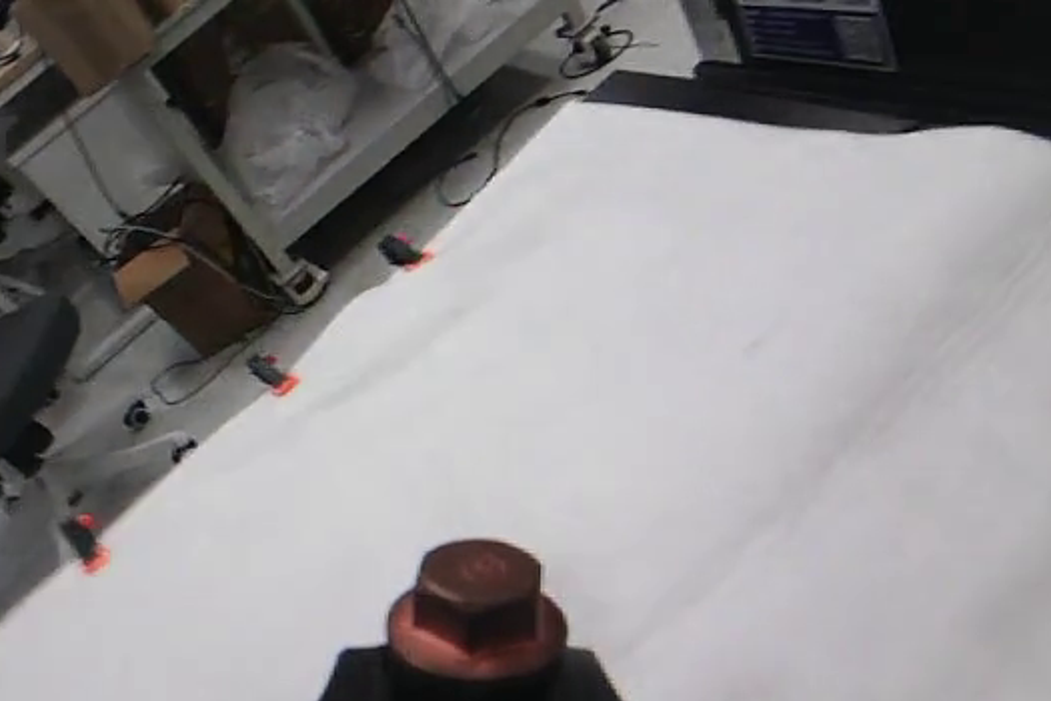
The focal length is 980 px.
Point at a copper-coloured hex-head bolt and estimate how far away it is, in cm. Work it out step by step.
Position in the image: (479, 615)
Endpoints: (393, 609), (557, 609)
Size in the image = 557 - 393 = 164 px
True size ≈ 1.8 cm
Depth = focal length · true size / size in the image = 980 · 1.8 / 164 = 10.8 cm
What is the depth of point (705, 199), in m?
0.571
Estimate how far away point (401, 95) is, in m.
2.537
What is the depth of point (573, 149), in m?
0.696
